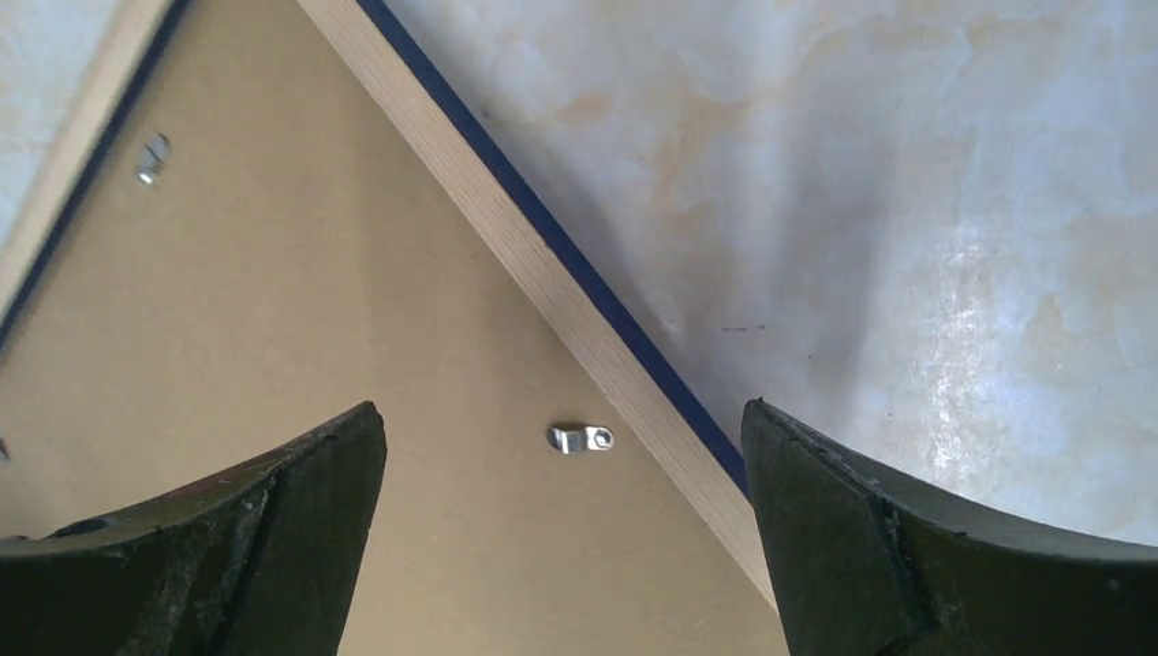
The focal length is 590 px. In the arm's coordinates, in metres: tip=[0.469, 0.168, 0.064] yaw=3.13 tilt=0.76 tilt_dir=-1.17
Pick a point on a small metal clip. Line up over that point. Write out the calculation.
Small metal clip: pixel (576, 438)
Going straight down, the gripper lands at: (603, 381)
Error right in the picture: about -0.012 m
Error up in the picture: about -0.022 m
Picture right, in the arm's axes = (cos(yaw), sin(yaw)) = (cos(3.13), sin(3.13)) = (-1.000, 0.012)
Picture up, in the arm's axes = (-sin(yaw), cos(yaw)) = (-0.012, -1.000)
Move = error right * picture right + error up * picture up = -0.012 * (-1.000, 0.012) + (-0.022) * (-0.012, -1.000) = (0.012, 0.022) m
New position = tip + move = (0.469, 0.168) + (0.012, 0.022) = (0.481, 0.190) m
Distance to move = sqrt(0.012^2 + 0.022^2) = 0.025 m
Lined up before moving (within 0.02 m)? 0.025 >= 0.02, so no
